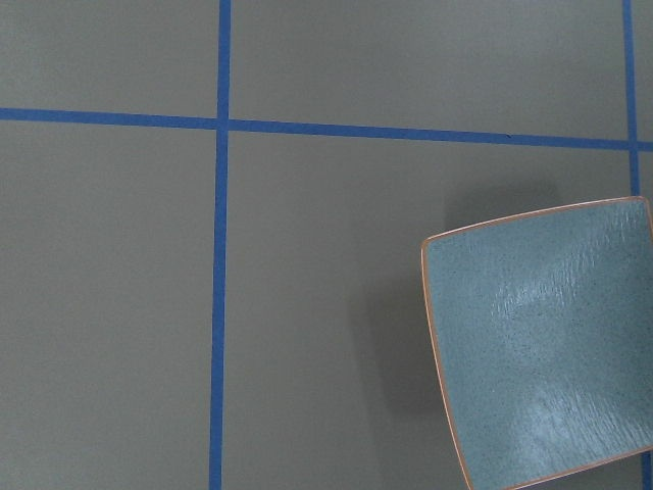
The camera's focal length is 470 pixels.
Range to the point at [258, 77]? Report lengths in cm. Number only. 42.5
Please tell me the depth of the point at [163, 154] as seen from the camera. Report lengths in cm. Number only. 40.8
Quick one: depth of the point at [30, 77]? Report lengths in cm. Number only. 39.7
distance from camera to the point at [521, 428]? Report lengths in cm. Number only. 38.2
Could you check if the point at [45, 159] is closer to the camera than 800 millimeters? yes
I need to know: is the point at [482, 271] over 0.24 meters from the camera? yes
